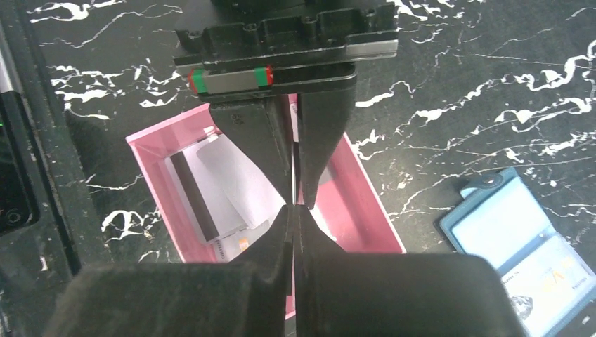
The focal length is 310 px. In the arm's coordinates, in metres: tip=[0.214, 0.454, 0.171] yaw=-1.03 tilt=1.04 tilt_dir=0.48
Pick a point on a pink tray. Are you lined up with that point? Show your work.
Pink tray: at (351, 207)
Where the gripper would land, going straight down: (274, 215)
Gap right in the image ≈ 0.073 m
Gap up in the image ≈ 0.007 m
Image right, in the arm's axes = (cos(yaw), sin(yaw)) = (cos(-1.03), sin(-1.03)) = (0.515, -0.857)
Image up, in the arm's axes = (-sin(yaw), cos(yaw)) = (0.857, 0.515)
Move = gap right × image right + gap up × image up = 0.073 × (0.515, -0.857) + 0.007 × (0.857, 0.515) = (0.044, -0.059) m
Target = tip + move = (0.214, 0.454) + (0.044, -0.059) = (0.258, 0.395) m
Length of the move = √(0.044² + (-0.059)²) = 0.074 m
Lined up (within 0.02 m)? 0.074 ≥ 0.02, so no
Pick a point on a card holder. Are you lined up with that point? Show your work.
Card holder: at (497, 228)
Where the gripper would land, going straight down: (274, 215)
Gap right in the image ≈ 0.224 m
Gap up in the image ≈ -0.016 m
Image right, in the arm's axes = (cos(yaw), sin(yaw)) = (cos(-1.03), sin(-1.03)) = (0.515, -0.857)
Image up, in the arm's axes = (-sin(yaw), cos(yaw)) = (0.857, 0.515)
Move = gap right × image right + gap up × image up = 0.224 × (0.515, -0.857) + (-0.016) × (0.857, 0.515) = (0.102, -0.200) m
Target = tip + move = (0.214, 0.454) + (0.102, -0.200) = (0.316, 0.254) m
Length of the move = √(0.102² + (-0.200)²) = 0.225 m
Lined up (within 0.02 m)? 0.225 ≥ 0.02, so no
